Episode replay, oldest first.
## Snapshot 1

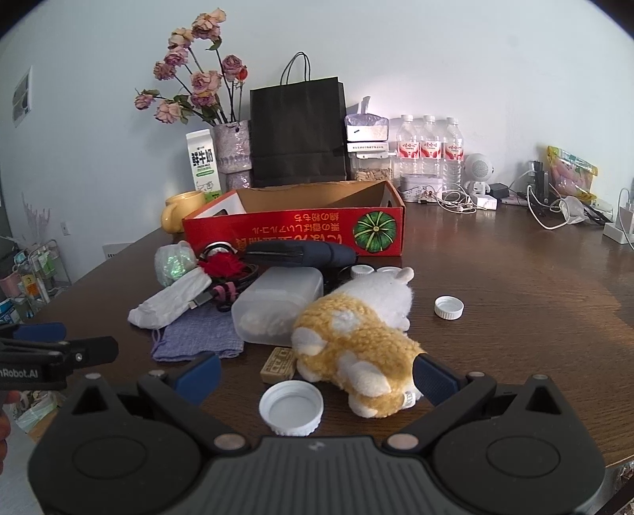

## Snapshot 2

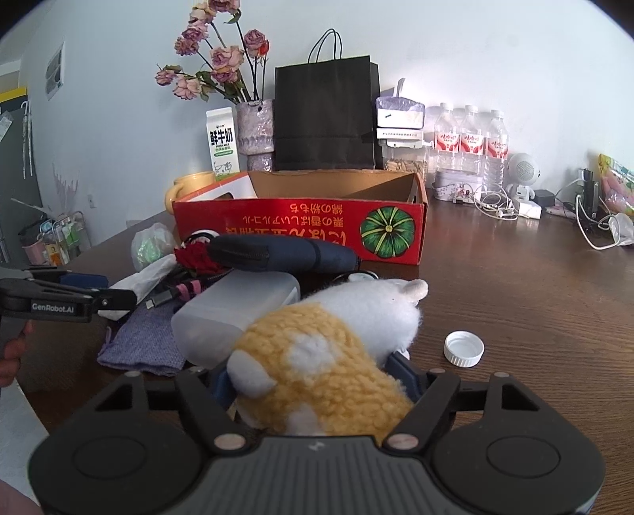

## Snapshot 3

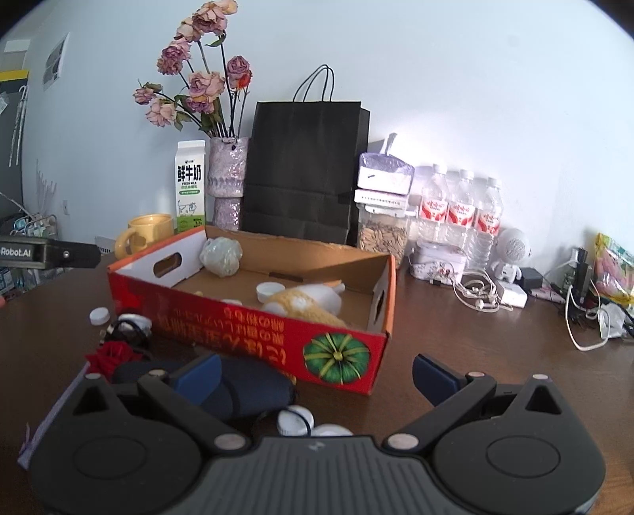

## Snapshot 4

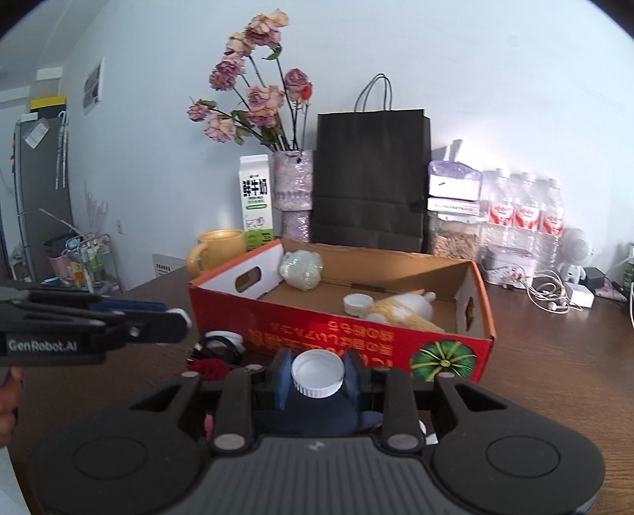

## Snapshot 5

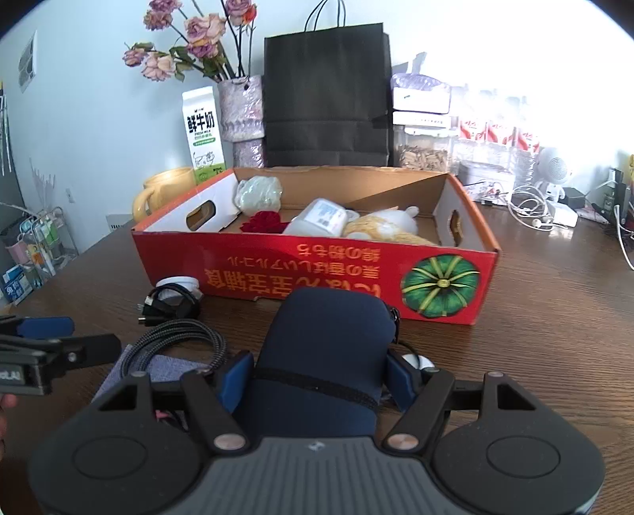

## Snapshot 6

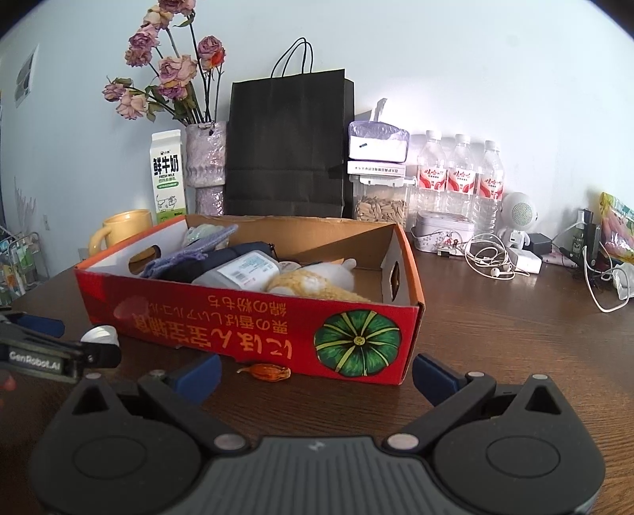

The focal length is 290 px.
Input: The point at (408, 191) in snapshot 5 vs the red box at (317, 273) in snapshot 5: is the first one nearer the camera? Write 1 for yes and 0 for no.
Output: 0
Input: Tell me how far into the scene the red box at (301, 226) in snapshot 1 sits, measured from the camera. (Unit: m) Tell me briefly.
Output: The camera is 0.396 metres from the red box at (301, 226) in snapshot 1.
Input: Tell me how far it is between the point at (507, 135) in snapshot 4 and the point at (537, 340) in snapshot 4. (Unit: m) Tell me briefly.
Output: Close to 0.457 metres.
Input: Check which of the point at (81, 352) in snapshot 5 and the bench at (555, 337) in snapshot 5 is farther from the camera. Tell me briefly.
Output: The bench at (555, 337) in snapshot 5 is the farther one.
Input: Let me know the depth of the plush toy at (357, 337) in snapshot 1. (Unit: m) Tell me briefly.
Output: That's 0.182 metres.
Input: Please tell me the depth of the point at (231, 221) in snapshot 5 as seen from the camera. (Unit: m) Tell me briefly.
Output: The camera is 0.413 metres from the point at (231, 221) in snapshot 5.
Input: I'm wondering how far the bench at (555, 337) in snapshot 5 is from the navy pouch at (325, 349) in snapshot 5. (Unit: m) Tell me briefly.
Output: Roughly 0.223 metres in a straight line.
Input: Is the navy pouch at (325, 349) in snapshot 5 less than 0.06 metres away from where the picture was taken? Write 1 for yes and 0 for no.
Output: 0
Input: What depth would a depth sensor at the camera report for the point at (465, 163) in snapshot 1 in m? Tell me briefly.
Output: The depth is 0.688 metres.
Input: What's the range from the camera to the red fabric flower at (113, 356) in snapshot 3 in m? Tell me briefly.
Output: Its depth is about 0.208 metres.
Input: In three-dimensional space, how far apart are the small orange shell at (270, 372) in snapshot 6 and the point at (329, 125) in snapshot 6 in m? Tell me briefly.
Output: Just about 0.449 metres.
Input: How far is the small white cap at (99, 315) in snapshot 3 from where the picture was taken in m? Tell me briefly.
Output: It's roughly 0.306 metres from the lens.
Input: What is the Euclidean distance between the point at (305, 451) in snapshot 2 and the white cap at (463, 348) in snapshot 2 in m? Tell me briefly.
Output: Approximately 0.172 metres.
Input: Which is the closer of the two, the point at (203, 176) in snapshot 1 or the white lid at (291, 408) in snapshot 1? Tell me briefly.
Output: That would be the white lid at (291, 408) in snapshot 1.
